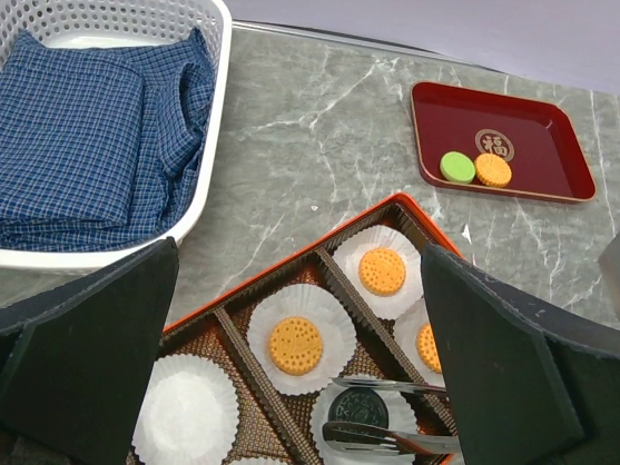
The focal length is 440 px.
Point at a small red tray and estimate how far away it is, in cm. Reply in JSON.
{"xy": [471, 122], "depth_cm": 58.9}
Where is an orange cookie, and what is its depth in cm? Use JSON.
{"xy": [296, 342], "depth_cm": 38.0}
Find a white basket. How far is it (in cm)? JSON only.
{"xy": [76, 3], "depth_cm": 49.9}
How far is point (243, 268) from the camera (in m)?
0.42
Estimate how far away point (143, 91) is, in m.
0.46
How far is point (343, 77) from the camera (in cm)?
58.9
